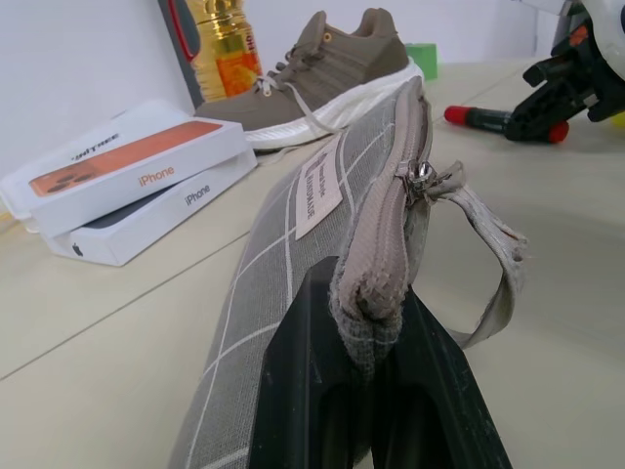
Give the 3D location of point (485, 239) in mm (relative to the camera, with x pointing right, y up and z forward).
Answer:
(38, -1, 84)

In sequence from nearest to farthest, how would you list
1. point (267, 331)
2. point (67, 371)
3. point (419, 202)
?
point (419, 202) < point (267, 331) < point (67, 371)

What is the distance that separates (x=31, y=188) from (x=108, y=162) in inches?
2.39

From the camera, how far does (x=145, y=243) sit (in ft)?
0.963

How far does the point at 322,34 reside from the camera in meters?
0.407

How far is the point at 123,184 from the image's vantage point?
30.1 cm

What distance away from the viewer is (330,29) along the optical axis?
408 mm

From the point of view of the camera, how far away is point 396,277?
0.200ft

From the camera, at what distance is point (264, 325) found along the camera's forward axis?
120mm

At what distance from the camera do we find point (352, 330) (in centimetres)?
6.1

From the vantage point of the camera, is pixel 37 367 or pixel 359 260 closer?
pixel 359 260

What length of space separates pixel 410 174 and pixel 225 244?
0.206 meters

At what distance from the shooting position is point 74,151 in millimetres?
405

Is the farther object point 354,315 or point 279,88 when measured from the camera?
point 279,88

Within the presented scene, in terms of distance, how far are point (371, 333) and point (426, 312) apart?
0.52 inches

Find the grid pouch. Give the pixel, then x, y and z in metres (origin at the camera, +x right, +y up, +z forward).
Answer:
(293,264), at (-0.006, -0.009, 0.129)

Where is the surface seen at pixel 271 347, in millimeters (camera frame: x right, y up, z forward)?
(-7, -19, 66)

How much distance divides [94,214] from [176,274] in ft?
0.309
